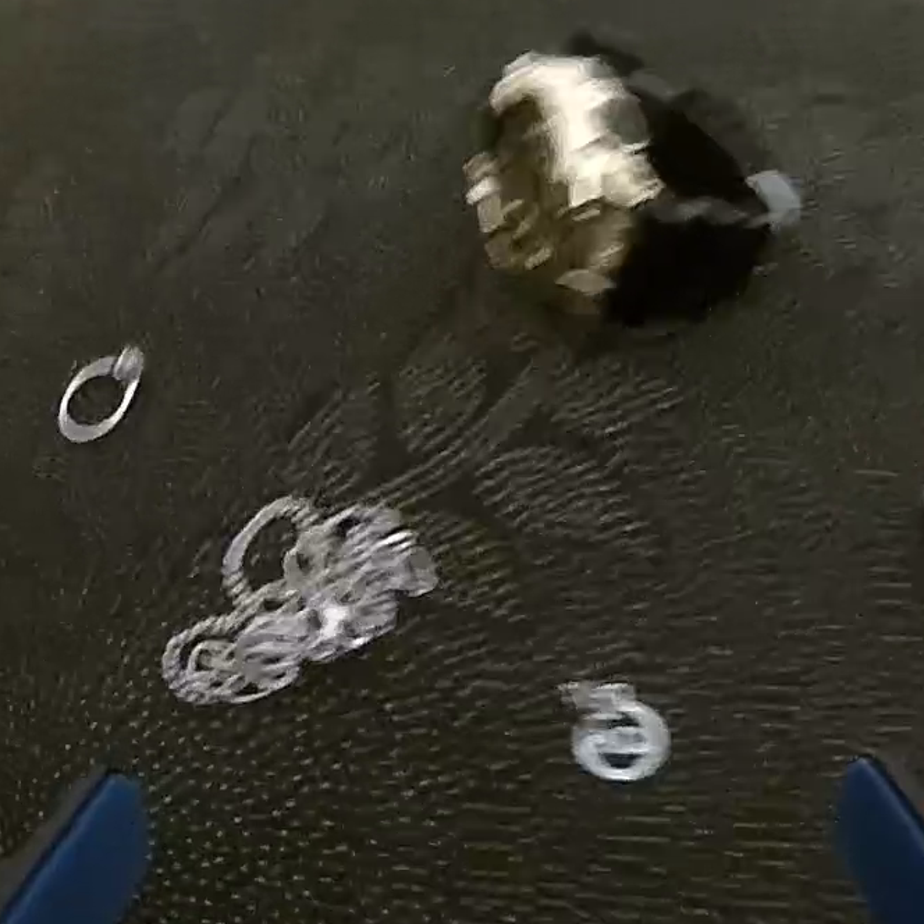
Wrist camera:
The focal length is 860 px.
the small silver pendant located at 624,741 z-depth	14 cm.
